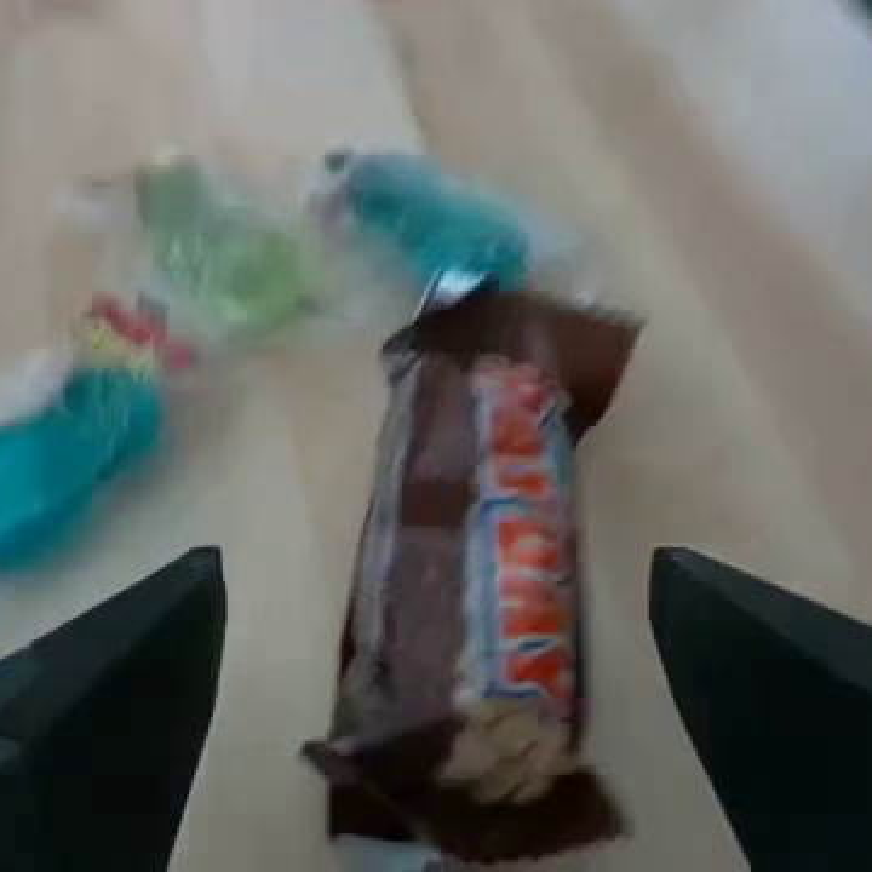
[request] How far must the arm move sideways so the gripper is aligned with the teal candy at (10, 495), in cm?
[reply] 6.9 to the left
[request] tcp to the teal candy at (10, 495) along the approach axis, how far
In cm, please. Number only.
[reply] 2.2
